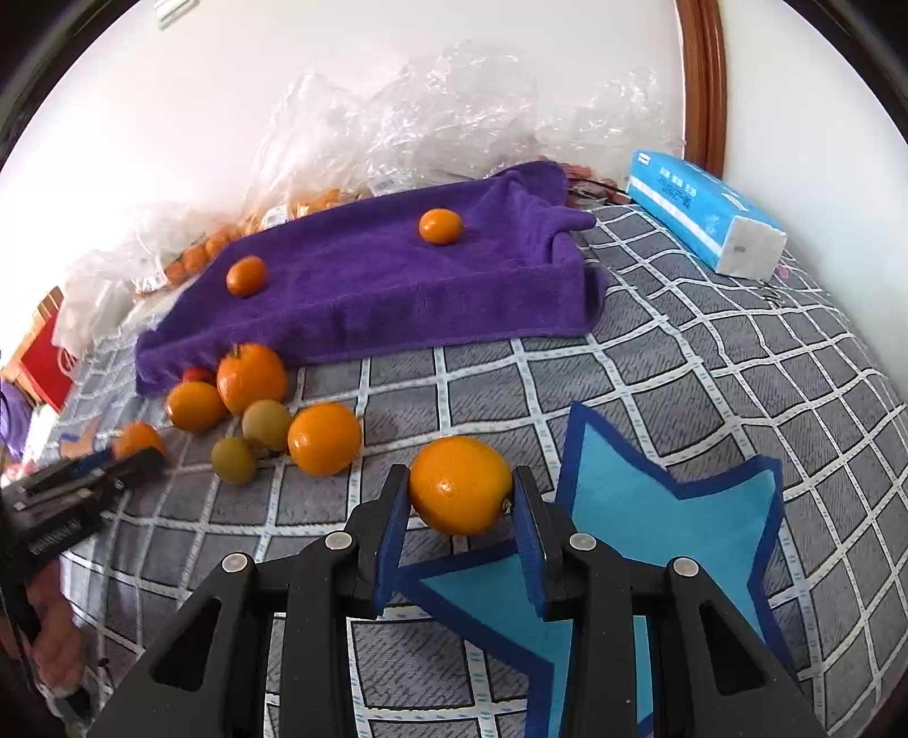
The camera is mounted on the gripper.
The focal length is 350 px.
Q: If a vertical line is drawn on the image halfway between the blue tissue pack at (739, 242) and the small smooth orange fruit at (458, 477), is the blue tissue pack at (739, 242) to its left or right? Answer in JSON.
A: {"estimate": "right"}
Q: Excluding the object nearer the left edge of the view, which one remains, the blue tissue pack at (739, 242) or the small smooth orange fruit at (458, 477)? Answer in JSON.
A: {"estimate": "the blue tissue pack"}
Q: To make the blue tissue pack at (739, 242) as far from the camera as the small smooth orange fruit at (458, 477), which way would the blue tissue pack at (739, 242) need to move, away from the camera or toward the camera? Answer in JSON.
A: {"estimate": "toward the camera"}
